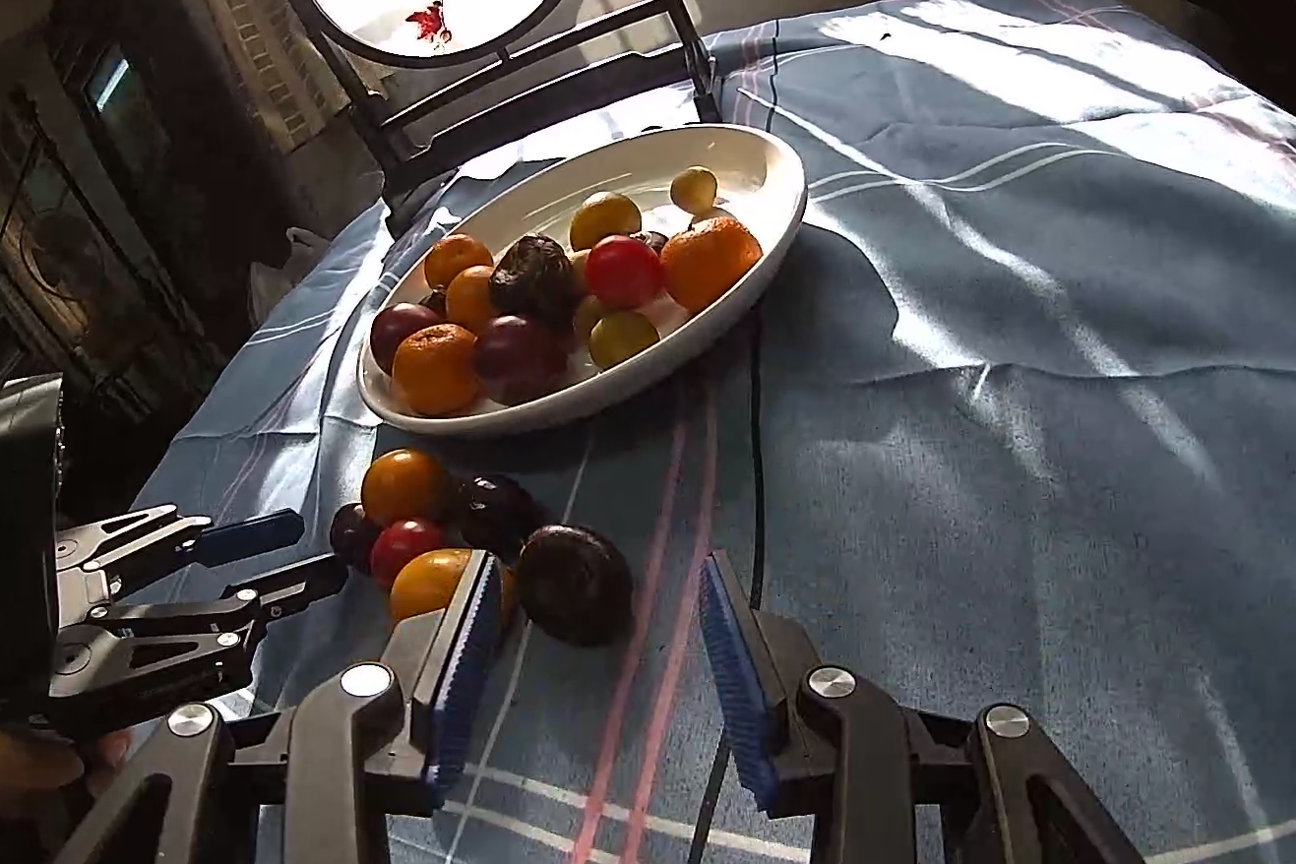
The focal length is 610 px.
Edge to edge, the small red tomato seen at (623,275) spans 3.2 centimeters.
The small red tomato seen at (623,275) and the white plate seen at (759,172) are 12.7 centimeters apart.
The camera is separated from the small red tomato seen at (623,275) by 23.8 centimeters.
